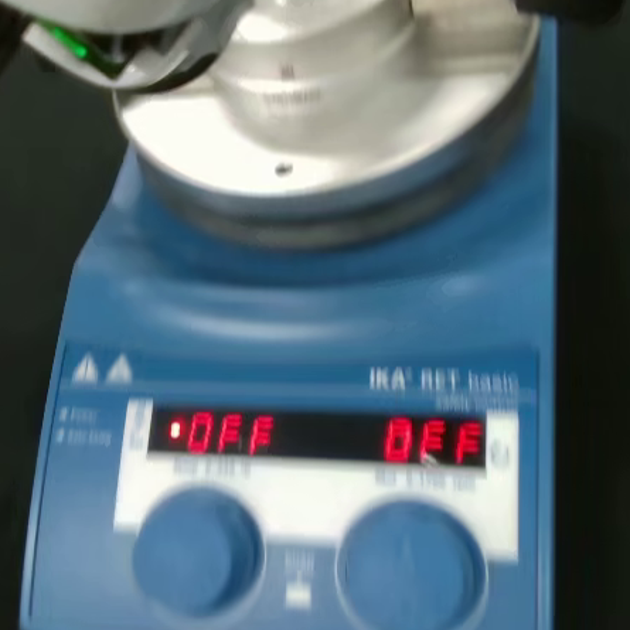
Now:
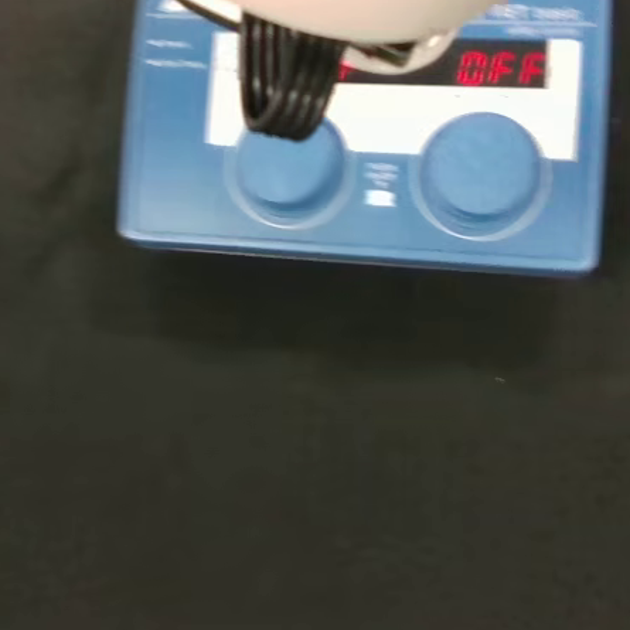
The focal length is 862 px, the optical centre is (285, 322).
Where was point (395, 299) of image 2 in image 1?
out of view
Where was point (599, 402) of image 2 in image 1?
out of view
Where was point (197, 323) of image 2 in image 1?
out of view
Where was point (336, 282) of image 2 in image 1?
out of view
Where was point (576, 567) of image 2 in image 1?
out of view
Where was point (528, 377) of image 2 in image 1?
out of view
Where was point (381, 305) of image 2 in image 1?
out of view
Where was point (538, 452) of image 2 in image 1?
out of view
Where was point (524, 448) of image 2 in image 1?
out of view
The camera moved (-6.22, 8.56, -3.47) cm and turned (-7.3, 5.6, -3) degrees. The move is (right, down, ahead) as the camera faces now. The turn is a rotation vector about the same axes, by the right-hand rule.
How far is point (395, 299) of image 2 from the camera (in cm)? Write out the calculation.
Match in image 1: out of view, so can't triangulate
Depth by eye: about 30.9 cm
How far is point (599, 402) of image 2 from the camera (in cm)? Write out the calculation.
Match in image 1: out of view, so can't triangulate
Depth by eye: about 28.7 cm
